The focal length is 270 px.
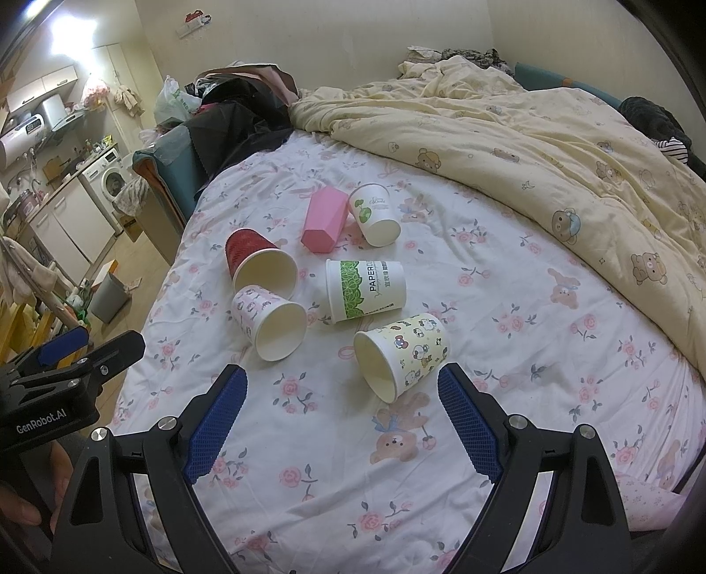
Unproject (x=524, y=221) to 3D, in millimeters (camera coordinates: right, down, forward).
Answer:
(287, -113, 347)

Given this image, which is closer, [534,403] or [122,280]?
[534,403]

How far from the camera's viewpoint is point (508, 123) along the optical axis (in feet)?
1.741

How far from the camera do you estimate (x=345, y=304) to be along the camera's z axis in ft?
0.919

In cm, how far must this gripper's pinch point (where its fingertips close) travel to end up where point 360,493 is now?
14.5

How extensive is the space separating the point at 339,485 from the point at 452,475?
9.9cm

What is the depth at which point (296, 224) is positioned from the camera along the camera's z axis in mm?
459

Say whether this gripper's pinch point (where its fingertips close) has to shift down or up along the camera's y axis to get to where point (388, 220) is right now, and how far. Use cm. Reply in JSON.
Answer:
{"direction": "up", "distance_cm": 13.7}

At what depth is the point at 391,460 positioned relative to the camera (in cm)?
20.1

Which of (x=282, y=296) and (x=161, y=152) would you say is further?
(x=161, y=152)

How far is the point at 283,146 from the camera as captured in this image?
0.768 metres

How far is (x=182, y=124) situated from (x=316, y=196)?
523 mm

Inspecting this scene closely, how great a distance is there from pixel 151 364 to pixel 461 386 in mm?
384

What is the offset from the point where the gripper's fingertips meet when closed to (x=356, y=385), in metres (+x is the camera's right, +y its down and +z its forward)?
(0.014, 0.056, 0.135)

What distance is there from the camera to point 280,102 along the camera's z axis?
98.2 cm

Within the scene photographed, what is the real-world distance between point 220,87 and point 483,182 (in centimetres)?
113.5

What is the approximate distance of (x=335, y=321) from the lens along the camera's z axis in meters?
0.295

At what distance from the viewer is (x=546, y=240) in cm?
31.5

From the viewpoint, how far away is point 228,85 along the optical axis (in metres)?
0.840

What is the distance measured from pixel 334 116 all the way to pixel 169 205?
51.6 cm

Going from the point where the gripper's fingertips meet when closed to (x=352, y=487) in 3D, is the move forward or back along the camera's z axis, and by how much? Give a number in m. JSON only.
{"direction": "forward", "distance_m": 0.061}

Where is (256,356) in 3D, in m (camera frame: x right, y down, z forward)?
(-0.101, 0.074, 0.306)

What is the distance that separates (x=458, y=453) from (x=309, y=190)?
51.4cm

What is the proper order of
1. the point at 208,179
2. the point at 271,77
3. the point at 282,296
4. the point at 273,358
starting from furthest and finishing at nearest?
the point at 271,77
the point at 208,179
the point at 282,296
the point at 273,358

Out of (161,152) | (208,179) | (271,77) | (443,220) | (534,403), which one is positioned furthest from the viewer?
(271,77)

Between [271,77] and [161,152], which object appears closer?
[161,152]

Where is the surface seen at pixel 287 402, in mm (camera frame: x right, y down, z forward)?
(-58, 114, 266)
